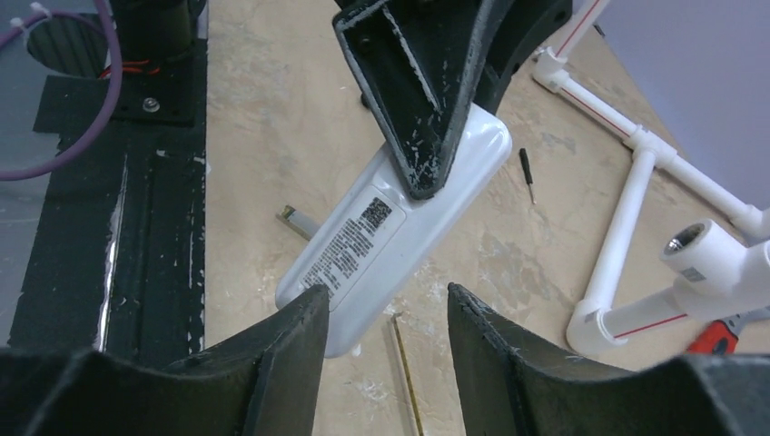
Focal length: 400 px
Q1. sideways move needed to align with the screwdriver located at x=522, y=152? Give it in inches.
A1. Right by 6.5 inches

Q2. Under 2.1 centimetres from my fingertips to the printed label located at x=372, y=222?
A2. No

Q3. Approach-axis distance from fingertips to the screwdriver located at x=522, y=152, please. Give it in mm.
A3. Approx. 320 millimetres

